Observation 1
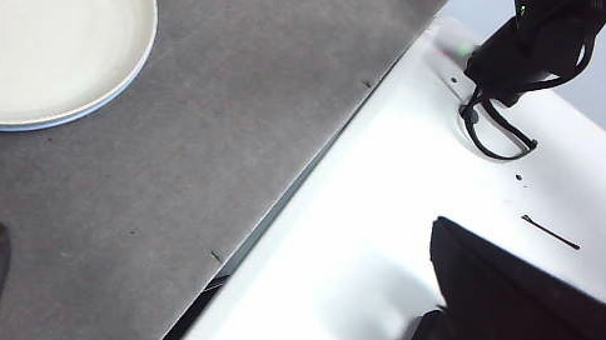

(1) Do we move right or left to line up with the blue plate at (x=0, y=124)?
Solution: left
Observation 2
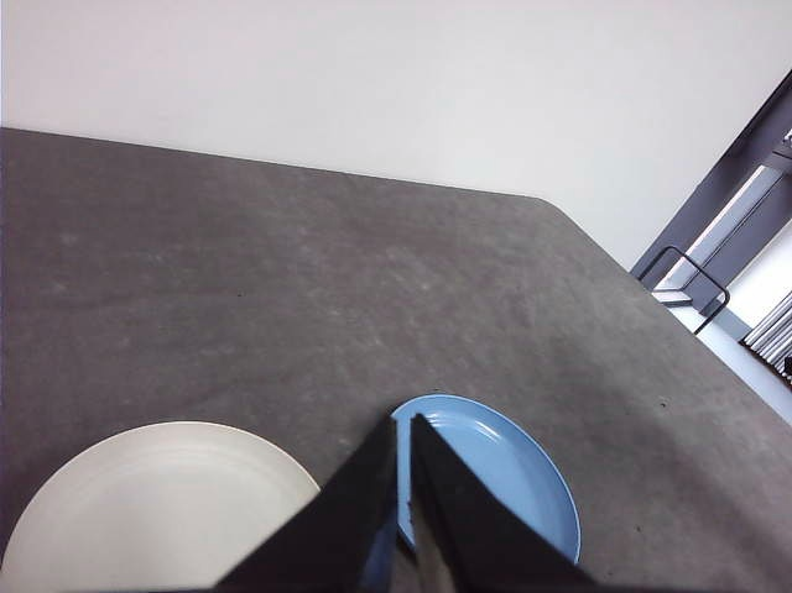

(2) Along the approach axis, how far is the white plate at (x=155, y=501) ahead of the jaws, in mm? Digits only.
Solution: 214
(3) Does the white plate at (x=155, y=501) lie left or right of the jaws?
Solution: left
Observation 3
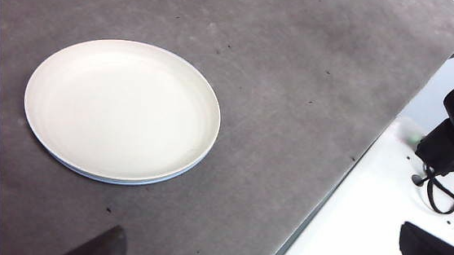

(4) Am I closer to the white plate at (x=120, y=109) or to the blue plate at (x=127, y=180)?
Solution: blue plate
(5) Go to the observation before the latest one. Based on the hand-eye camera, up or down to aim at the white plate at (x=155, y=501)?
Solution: down
